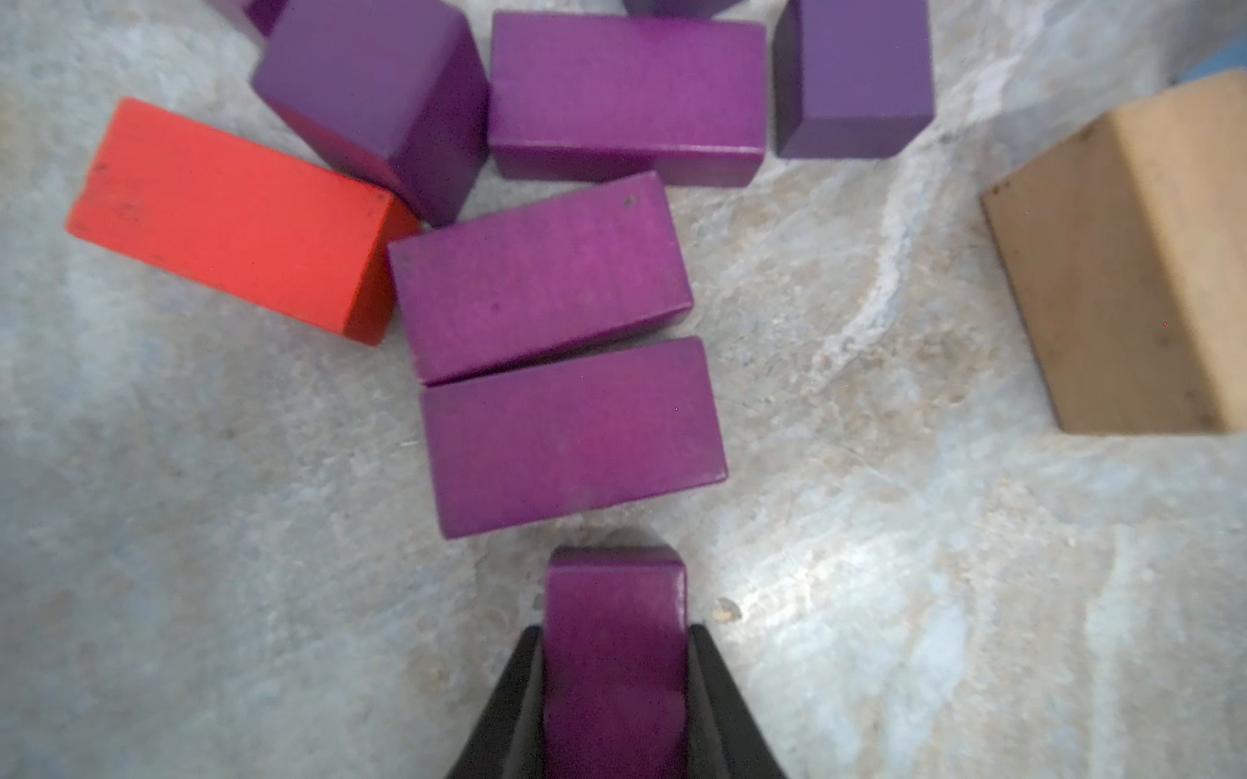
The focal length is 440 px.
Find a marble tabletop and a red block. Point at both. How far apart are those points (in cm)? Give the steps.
Marble tabletop: pixel (877, 539), depth ≈ 10.2 cm
Red block: pixel (229, 215), depth ≈ 8.9 cm
Offset in the image plane ≈ 15.5 cm
Depth offset = 10.2 - 8.9 = 1.3 cm
Total distance = sqrt(offset in the image plane^2 + depth offset^2) = sqrt(15.5^2 + 1.3^2) = 15.6 cm
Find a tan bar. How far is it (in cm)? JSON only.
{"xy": [1113, 269], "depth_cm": 8.6}
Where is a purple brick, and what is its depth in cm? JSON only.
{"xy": [612, 600], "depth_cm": 8.6}
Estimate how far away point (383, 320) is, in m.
0.101
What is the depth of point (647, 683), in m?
0.085
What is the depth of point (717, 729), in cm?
6.6
